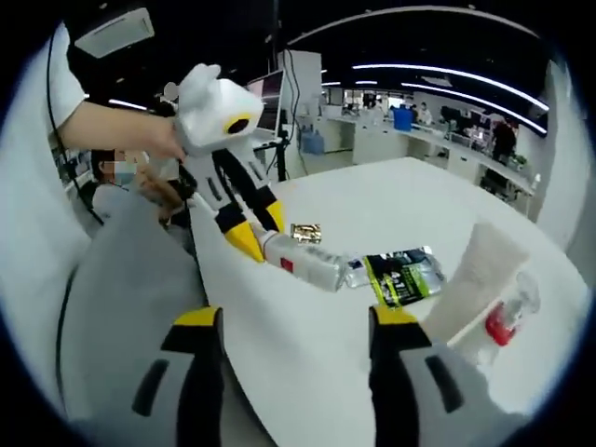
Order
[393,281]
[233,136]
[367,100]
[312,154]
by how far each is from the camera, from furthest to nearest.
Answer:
[367,100]
[312,154]
[393,281]
[233,136]

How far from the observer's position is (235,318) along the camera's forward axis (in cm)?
24.3

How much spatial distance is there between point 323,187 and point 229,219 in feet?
1.47

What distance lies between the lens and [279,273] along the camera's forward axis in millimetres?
316

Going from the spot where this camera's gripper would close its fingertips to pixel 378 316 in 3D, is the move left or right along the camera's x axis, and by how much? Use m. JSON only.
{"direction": "right", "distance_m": 0.033}

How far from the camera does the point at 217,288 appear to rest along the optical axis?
286 mm

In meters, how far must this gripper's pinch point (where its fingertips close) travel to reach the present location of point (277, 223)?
0.11

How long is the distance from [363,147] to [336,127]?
3.084 ft

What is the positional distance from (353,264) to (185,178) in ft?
0.93

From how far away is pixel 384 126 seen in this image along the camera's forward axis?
8.007ft

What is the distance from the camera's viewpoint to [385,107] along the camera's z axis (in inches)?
166.93

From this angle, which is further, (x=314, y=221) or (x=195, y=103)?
(x=314, y=221)

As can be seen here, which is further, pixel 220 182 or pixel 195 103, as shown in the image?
pixel 220 182

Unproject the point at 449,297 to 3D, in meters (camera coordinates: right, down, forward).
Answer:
(0.258, 0.127, 0.237)

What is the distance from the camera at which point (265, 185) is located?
0.720 ft

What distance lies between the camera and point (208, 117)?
13.4 centimetres

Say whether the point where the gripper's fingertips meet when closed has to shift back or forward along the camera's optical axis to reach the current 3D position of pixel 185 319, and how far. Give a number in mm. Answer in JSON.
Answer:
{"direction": "back", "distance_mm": 43}

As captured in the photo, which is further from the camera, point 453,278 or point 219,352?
point 453,278

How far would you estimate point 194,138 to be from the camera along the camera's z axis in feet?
0.47

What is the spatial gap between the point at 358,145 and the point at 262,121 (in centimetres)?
248.8

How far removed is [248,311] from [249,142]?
227 millimetres

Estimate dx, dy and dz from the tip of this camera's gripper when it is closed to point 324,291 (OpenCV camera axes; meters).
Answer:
(0.032, 0.050, 0.154)

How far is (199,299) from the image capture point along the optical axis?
270 mm

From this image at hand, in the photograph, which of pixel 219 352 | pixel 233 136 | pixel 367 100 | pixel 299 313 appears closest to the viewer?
pixel 219 352

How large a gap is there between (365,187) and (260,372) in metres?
0.57

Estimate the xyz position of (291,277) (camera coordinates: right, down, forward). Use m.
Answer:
(-0.007, 0.088, 0.308)

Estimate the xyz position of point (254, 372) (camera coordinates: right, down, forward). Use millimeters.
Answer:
(-49, 177, 178)
